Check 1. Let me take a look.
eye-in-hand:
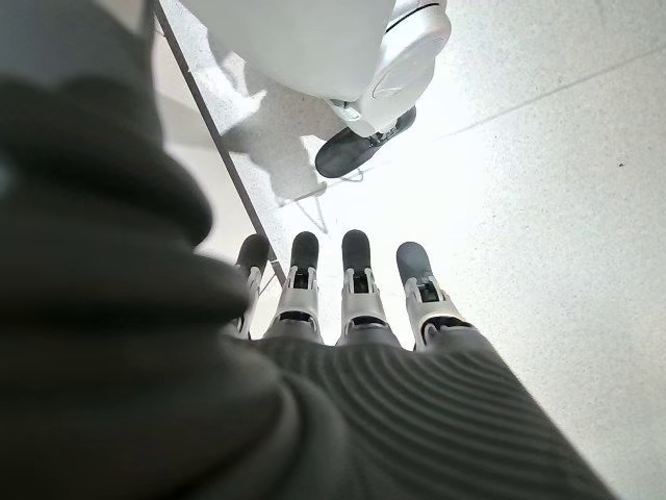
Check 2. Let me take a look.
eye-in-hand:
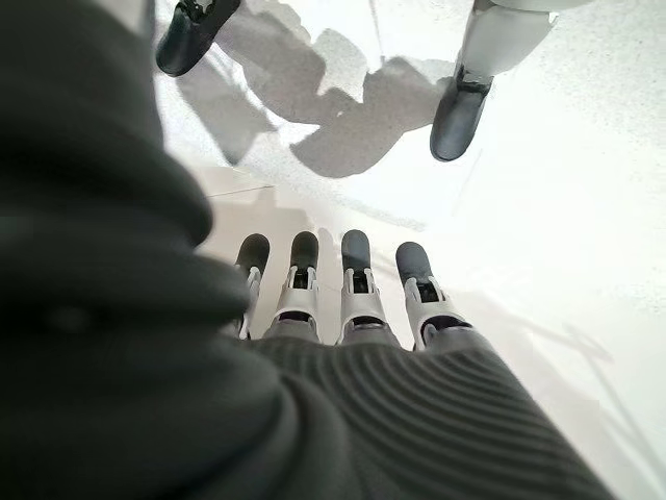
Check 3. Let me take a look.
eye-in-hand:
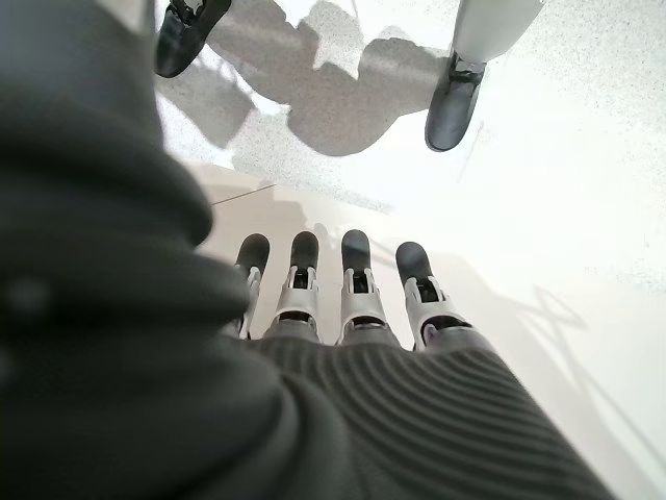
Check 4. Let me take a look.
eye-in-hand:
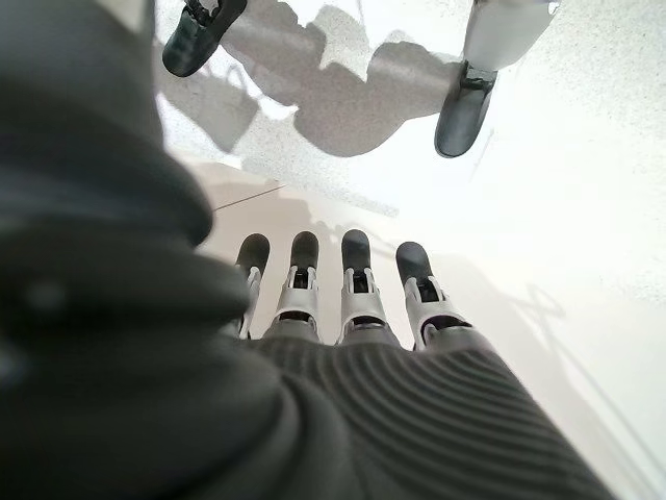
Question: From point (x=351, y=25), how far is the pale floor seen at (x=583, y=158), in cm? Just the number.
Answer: 41.1

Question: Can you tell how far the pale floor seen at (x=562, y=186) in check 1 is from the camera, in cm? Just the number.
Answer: 47.5

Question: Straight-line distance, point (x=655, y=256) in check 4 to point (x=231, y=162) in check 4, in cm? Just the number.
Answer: 71.5

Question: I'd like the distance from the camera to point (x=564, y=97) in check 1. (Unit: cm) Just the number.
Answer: 45.0

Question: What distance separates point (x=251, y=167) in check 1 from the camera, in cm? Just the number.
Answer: 52.8

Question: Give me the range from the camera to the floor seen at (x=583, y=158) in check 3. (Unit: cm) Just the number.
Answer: 47.1

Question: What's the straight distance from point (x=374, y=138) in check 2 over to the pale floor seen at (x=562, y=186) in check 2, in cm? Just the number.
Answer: 29.8

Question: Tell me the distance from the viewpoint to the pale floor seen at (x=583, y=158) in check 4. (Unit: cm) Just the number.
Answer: 46.7

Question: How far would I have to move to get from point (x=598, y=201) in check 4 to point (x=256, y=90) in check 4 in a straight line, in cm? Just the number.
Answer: 57.7

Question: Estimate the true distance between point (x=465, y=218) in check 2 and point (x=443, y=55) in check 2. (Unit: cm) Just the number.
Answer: 24.4

